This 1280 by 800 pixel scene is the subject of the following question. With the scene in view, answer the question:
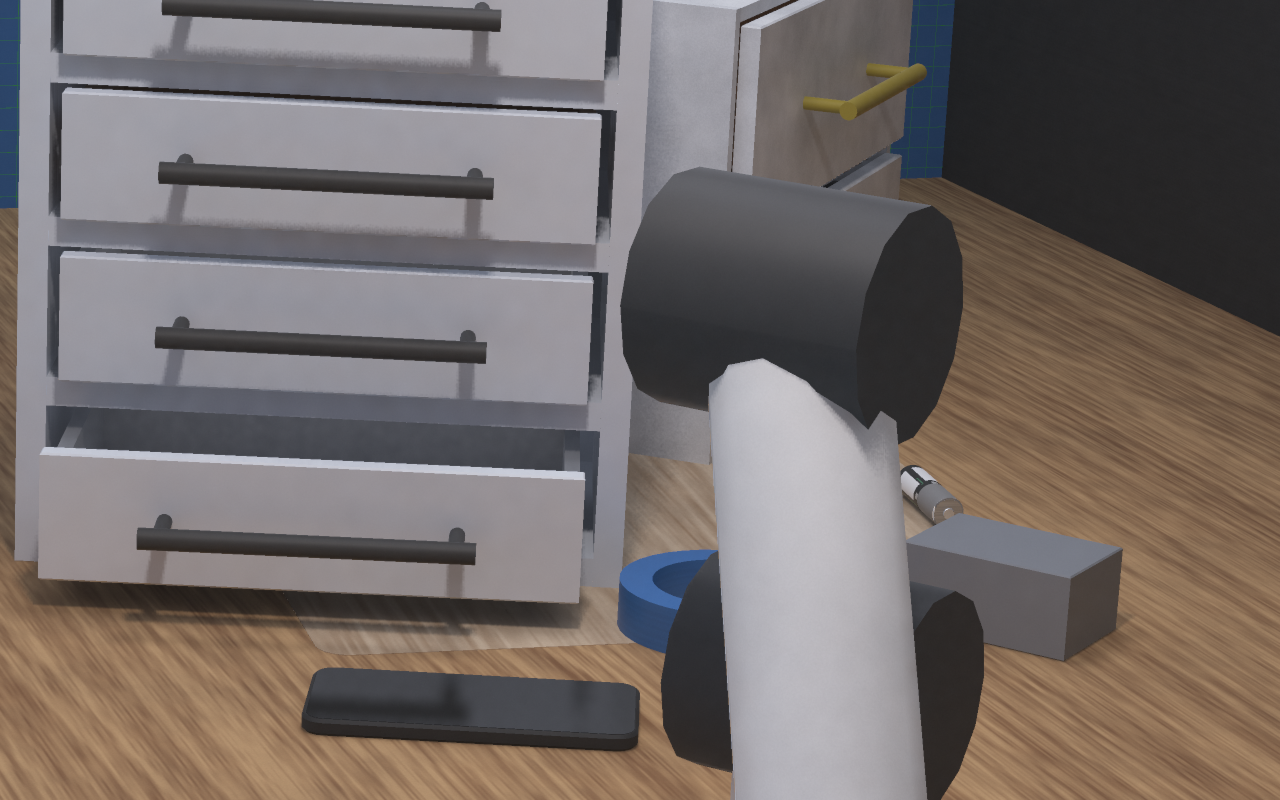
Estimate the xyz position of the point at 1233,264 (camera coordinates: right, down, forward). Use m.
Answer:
(0.412, -0.094, 2.661)

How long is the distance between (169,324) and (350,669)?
0.744 feet

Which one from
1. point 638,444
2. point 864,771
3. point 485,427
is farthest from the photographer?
point 638,444

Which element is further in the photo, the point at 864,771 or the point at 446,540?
the point at 446,540

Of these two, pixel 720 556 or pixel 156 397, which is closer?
pixel 720 556

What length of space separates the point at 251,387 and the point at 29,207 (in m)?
0.144

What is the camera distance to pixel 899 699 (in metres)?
1.369

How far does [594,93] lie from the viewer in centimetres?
193.0

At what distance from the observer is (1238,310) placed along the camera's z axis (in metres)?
2.658

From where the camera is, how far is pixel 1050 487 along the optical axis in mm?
2224

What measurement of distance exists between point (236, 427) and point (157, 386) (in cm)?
12.0

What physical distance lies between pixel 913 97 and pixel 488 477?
3.972 ft

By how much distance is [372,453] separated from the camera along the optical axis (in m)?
2.086

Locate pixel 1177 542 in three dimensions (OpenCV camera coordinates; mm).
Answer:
(299, 79, 2131)

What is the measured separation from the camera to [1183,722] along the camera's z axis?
72.60 inches

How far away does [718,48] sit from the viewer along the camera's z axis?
2169 mm

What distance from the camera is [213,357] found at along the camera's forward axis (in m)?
1.950
